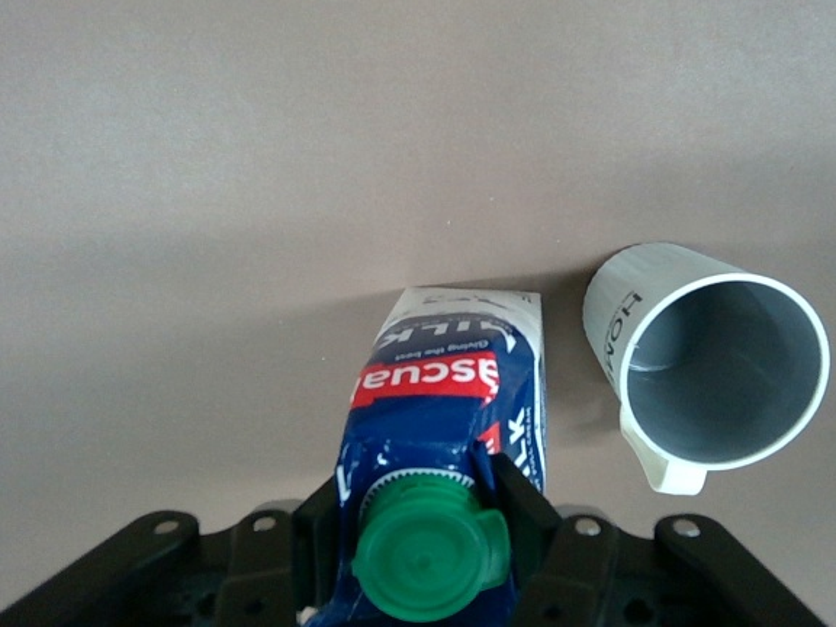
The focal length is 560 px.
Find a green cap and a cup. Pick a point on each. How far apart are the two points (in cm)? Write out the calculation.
Green cap: at (433, 547), depth ≈ 12.1 cm
Cup: at (711, 350), depth ≈ 29.8 cm
Gap across the image ≈ 13.8 cm
Depth gap = 29.8 - 12.1 = 17.7 cm
Straight-line distance = √(gap across the image² + depth gap²) = √(13.8² + 17.7²) = 22.4 cm
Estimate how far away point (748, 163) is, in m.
0.29
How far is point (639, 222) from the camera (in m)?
0.30
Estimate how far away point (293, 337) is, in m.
0.32
